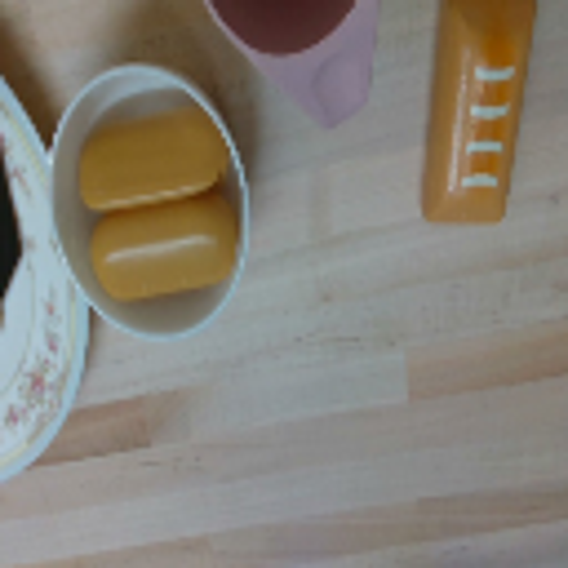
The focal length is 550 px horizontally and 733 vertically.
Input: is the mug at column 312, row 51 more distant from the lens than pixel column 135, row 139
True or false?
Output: false
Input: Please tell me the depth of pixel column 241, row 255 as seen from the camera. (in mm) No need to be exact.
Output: approximately 310 mm
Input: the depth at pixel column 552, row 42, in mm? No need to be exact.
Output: approximately 316 mm
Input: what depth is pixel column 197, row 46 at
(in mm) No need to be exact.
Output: approximately 316 mm
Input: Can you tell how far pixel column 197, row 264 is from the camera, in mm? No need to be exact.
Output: approximately 309 mm
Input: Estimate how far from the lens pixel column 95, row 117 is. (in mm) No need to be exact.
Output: approximately 312 mm
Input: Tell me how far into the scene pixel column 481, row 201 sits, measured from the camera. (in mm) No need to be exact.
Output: approximately 325 mm
